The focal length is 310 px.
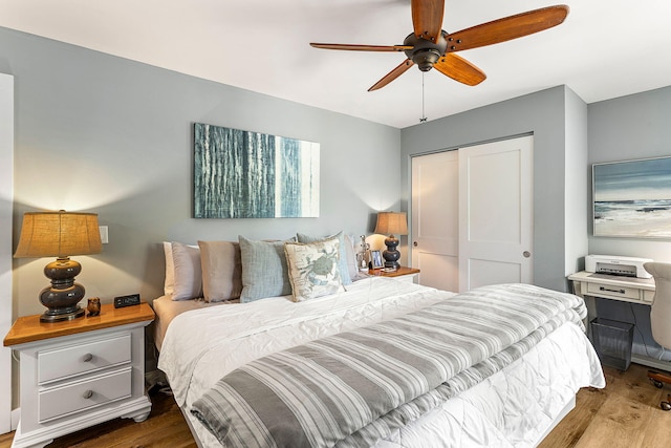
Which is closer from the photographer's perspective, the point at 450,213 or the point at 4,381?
the point at 4,381

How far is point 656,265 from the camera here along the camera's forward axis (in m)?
2.12

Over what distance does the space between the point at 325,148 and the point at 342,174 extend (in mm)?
352

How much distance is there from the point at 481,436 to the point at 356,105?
2.91 meters

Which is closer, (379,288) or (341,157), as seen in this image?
(379,288)

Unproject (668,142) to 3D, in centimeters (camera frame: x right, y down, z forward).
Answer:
(289, -71, 270)

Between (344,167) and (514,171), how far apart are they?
1.72 m

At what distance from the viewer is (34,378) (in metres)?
1.65

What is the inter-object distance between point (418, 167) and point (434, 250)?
107cm

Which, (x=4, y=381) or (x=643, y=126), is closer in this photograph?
(x=4, y=381)

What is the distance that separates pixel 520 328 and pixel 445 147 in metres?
2.63

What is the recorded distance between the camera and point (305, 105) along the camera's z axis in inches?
124

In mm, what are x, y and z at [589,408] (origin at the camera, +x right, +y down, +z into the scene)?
(1720, 1248, 2102)

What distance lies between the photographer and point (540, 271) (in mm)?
2855

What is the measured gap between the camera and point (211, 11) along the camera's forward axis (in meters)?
1.75

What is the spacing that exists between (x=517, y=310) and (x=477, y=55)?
1.76 meters

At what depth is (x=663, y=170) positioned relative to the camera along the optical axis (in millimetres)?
2703

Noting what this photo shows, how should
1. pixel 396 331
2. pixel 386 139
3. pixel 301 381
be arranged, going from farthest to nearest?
1. pixel 386 139
2. pixel 396 331
3. pixel 301 381

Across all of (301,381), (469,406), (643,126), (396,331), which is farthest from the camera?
(643,126)

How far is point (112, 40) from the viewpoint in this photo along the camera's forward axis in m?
2.03

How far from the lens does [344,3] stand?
1.68 m

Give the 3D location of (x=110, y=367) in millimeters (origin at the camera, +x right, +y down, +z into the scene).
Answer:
(-1350, 862, 1865)

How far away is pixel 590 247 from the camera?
3.12 m
